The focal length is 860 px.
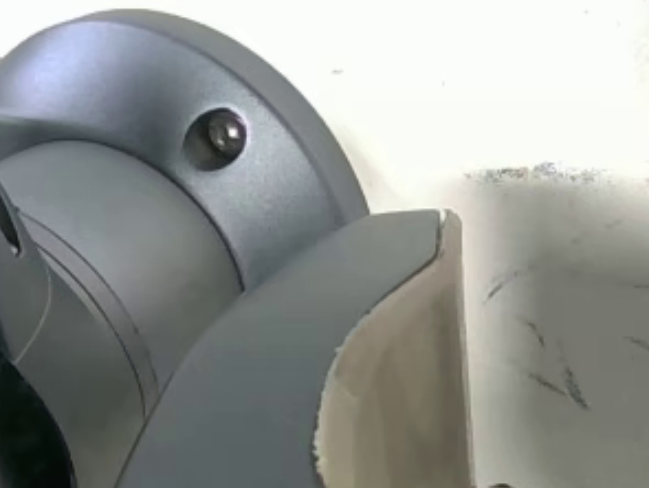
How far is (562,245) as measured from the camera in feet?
0.577

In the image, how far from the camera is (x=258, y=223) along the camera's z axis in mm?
186

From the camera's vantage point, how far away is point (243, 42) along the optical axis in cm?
19.0

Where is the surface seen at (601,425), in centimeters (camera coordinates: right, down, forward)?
(6.4, 4.2, 19.1)

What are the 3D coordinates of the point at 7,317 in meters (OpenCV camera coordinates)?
(-0.047, 0.011, 0.136)

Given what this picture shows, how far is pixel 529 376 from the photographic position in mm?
194

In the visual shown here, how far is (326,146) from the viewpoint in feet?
0.615

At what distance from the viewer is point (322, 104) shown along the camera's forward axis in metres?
0.188

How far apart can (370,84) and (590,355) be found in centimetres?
7.6

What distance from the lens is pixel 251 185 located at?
18.5cm

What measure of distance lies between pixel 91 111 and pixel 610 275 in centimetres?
11.4

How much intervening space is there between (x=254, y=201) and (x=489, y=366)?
0.066m

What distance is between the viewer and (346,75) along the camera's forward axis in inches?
7.18

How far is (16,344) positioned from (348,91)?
0.275 feet

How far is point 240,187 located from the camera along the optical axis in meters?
0.185

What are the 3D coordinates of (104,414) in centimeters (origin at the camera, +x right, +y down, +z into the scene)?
(-3.7, 3.0, 15.3)
